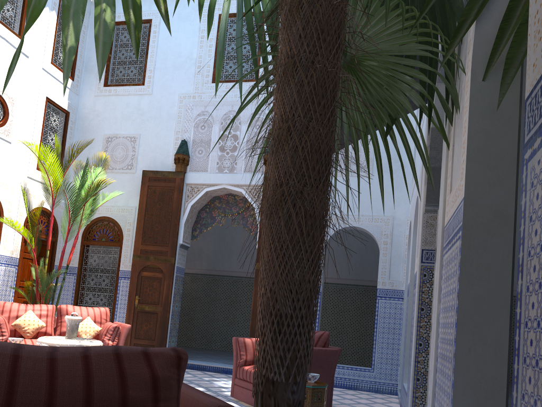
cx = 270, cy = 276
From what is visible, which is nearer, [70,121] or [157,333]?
[157,333]

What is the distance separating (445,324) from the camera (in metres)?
1.71

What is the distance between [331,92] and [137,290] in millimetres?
5323

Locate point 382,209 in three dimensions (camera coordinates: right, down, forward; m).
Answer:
(1.32, -0.80, 5.48)

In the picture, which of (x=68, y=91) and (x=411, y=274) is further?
(x=68, y=91)

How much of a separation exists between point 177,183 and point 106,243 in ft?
4.25

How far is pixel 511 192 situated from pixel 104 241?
5742 mm

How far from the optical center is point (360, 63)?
6.27 ft

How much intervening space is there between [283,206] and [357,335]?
687 cm

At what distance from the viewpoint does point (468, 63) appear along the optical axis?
1575 millimetres

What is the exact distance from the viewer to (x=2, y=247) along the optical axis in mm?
5467

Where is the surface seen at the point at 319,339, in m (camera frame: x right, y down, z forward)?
(0.41, 0.53, 3.93)

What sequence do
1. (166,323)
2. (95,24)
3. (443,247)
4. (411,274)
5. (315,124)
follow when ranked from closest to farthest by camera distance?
(315,124), (95,24), (443,247), (411,274), (166,323)

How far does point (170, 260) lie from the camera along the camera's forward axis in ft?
19.5

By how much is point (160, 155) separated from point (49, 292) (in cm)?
228

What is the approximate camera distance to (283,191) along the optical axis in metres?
1.00

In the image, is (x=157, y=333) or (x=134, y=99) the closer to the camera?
(x=157, y=333)

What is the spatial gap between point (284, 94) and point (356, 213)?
15.2ft

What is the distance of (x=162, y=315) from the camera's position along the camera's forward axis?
5898mm

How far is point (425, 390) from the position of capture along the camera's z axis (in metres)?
3.02

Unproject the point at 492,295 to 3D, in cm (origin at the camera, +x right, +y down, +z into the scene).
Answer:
(68, 6, 143)

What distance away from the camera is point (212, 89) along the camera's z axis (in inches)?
242

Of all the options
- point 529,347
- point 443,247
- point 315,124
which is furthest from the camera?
point 443,247
